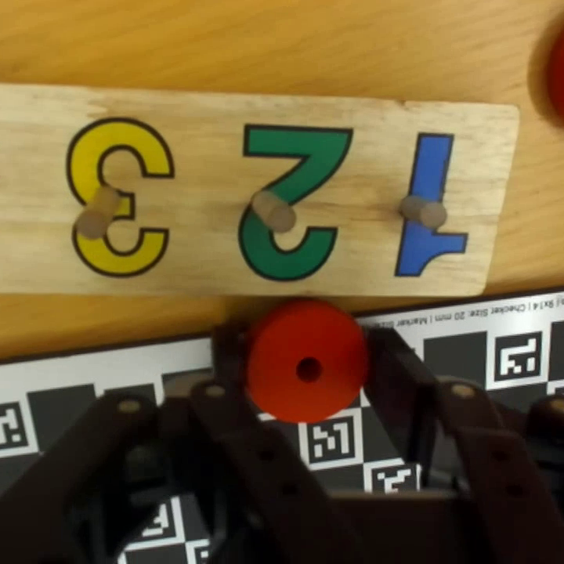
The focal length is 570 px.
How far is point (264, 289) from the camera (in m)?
0.16
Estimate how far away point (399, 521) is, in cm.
9.0
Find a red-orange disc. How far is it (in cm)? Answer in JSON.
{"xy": [306, 363], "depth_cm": 16.8}
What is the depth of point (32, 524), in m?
0.09
